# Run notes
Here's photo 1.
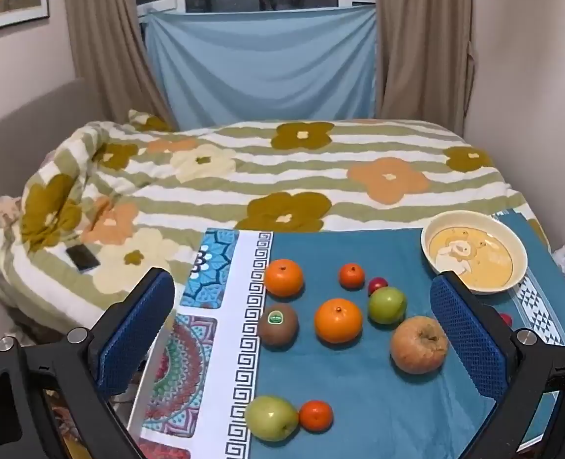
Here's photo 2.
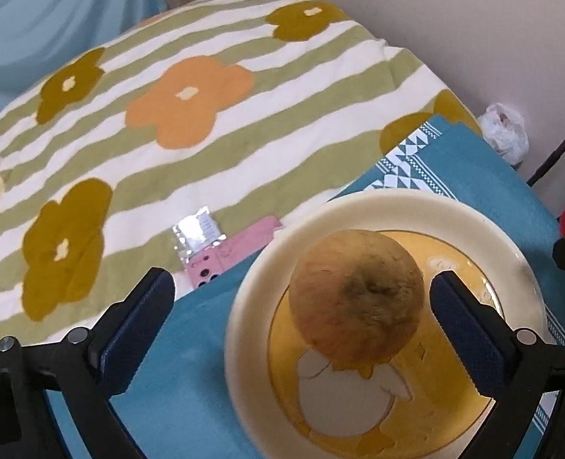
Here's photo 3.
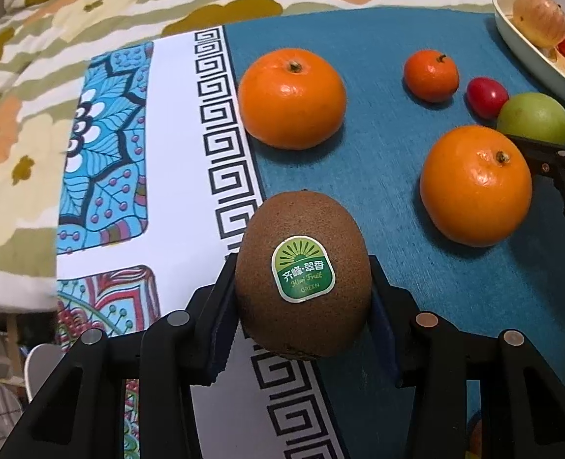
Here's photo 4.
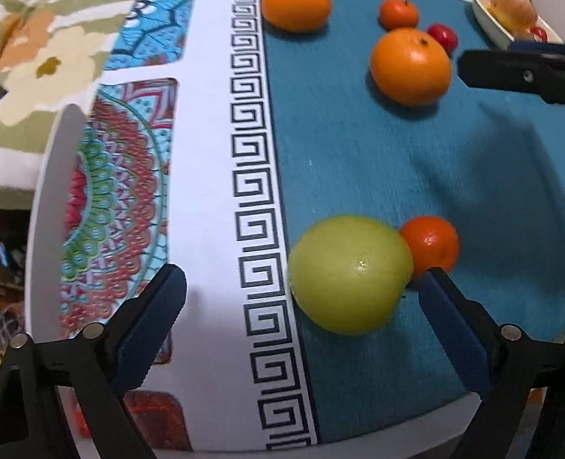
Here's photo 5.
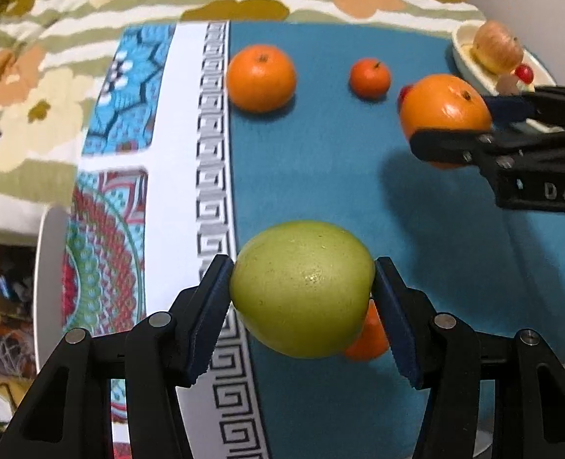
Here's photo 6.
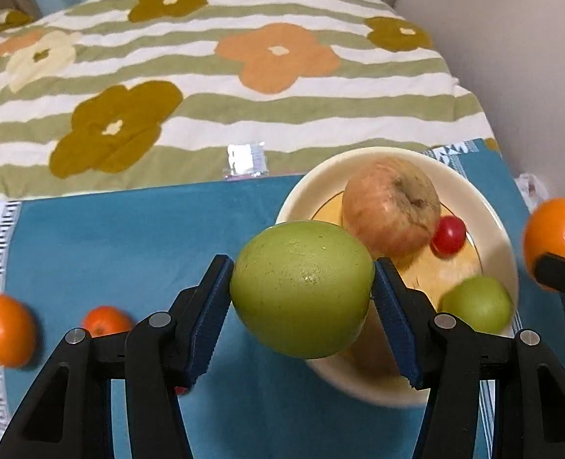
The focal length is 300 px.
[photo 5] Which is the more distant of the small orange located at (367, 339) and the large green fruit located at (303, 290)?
The small orange, it's more distant.
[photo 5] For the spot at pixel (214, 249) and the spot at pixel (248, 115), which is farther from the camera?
The spot at pixel (248, 115).
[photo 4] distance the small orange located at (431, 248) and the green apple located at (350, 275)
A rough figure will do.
About 5 cm apart.
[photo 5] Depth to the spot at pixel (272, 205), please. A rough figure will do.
The depth is 21 cm.
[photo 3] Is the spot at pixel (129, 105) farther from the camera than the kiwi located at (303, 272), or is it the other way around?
The spot at pixel (129, 105).
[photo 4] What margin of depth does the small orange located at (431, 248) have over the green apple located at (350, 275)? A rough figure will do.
Approximately 2 cm.
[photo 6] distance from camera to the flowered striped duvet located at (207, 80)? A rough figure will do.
Somewhere near 56 cm.
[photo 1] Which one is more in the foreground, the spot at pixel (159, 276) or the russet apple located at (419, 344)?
It looks like the spot at pixel (159, 276) is nearer.
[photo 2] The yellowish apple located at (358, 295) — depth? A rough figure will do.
I'd estimate 13 cm.
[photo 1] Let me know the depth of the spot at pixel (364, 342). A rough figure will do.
It's about 37 cm away.
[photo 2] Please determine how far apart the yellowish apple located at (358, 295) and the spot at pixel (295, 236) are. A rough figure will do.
Roughly 7 cm in a straight line.
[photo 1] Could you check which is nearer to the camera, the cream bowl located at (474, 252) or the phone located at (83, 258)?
Going with the cream bowl.
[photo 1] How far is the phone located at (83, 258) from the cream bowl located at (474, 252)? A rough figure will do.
About 99 cm.
